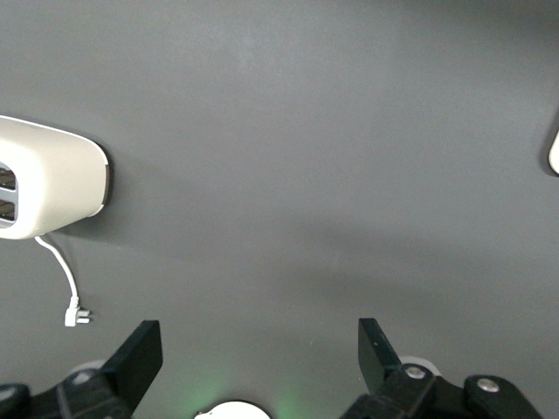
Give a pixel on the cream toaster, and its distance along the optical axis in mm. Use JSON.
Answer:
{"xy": [48, 179], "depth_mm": 434}

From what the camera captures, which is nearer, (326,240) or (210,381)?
(326,240)

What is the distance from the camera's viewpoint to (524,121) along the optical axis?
1.647ft

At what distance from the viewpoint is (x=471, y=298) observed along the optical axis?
57.9 cm

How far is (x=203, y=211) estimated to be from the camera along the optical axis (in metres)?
0.576

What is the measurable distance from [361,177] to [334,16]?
24.1 centimetres

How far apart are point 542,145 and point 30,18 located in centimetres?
80.7

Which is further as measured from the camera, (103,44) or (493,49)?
(103,44)

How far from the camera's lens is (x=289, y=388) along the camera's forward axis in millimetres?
655

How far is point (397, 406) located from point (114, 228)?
1.988ft

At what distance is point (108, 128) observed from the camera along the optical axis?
55.2 cm

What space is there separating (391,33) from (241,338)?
56.8 centimetres

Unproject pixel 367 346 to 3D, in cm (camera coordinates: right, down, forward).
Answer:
(3.4, 5.3, 13.4)

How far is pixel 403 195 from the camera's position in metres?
0.544

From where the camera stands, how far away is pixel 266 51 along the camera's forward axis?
50.5cm

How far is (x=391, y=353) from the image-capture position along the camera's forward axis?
0.119m

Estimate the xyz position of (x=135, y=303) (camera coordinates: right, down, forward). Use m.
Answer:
(-0.275, 0.169, 0.633)

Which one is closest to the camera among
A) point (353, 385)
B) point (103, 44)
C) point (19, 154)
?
point (19, 154)
